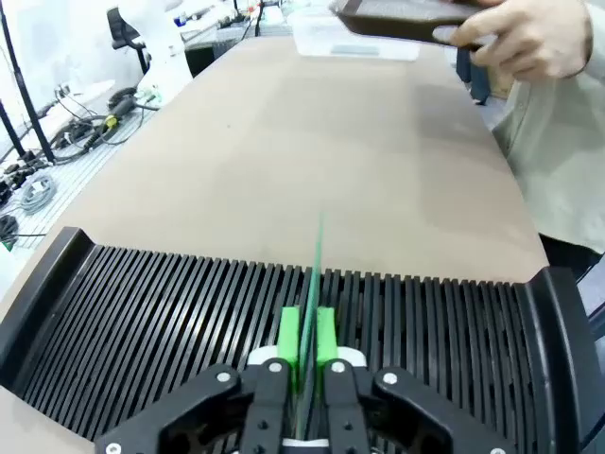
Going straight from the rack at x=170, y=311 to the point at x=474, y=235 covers 291 millimeters.
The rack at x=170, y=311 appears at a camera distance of 253 millimeters.
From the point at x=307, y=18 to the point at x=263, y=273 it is 638 millimeters.
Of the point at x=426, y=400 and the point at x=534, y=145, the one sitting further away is the point at x=534, y=145.
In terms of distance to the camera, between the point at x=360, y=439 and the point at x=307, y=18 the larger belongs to the point at x=307, y=18.
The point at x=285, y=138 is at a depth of 465 millimeters.
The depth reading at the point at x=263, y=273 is 277 millimeters.
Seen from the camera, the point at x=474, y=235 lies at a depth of 312 millimeters.
